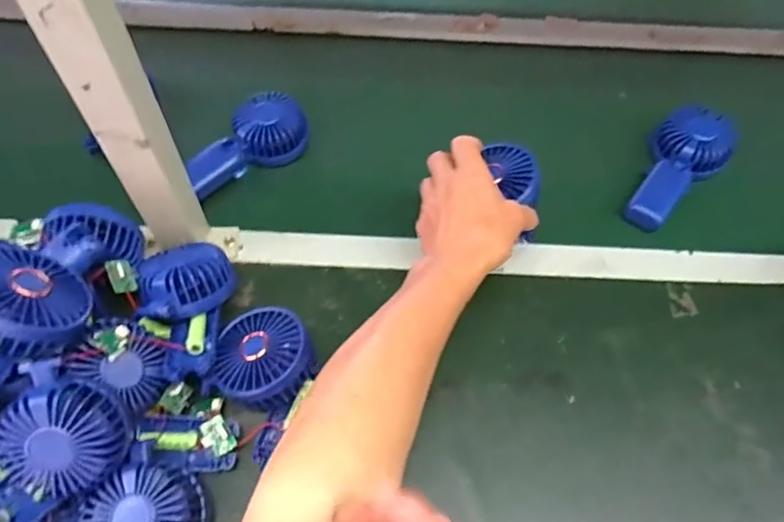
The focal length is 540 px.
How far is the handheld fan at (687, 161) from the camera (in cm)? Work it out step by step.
Edge pixels: (727, 116), (624, 219)
True span ≈ 17.1 cm
Apparent span = √((727 - 624)² + (219 - 116)²) = 146 px
Distance from the camera = focal length · true span / apparent span = 540 · 17.1 / 146 = 63.2 cm
